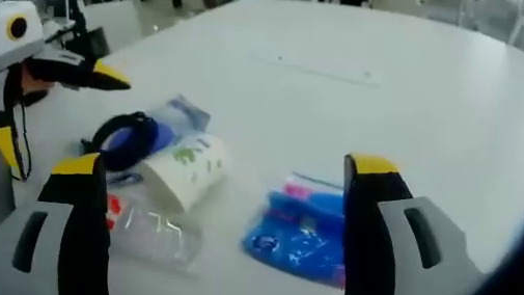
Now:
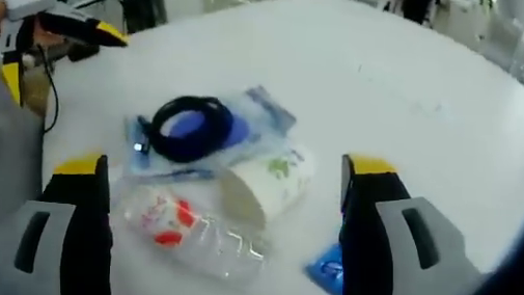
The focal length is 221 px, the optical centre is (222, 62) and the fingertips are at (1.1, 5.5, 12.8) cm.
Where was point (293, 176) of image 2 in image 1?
[199, 160]
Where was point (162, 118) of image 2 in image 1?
[102, 138]
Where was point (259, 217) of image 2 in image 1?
[175, 201]
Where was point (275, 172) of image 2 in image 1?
[181, 159]
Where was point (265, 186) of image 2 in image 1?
[174, 173]
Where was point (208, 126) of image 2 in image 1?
[136, 136]
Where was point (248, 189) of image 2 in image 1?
[160, 178]
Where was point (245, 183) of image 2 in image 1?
[157, 173]
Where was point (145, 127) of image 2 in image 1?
[87, 146]
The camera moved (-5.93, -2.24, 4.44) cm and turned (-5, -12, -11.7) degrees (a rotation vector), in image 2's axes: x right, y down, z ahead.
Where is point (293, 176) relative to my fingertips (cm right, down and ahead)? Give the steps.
In image 1: (199, 160)
Lens distortion: too large to triangulate
Depth ≈ 16.9 cm
Right of the camera ≈ 6.2 cm
Down from the camera ≈ 10.0 cm
From the fingertips = (right, down, depth) - fingertips = (6.2, 10.0, 16.9) - (1.1, 5.5, 12.8) = (5.1, 4.5, 4.1) cm
Is that point where the fingertips would close? no
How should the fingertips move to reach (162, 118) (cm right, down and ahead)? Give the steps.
In image 1: (102, 138)
Lens distortion: too large to triangulate
Depth ≈ 29.9 cm
Right of the camera ≈ -8.6 cm
Down from the camera ≈ 8.0 cm
From the fingertips = (right, down, depth) - fingertips = (-8.6, 8.0, 29.9) - (1.1, 5.5, 12.8) = (-9.7, 2.5, 17.1) cm
Is that point where the fingertips would close? no
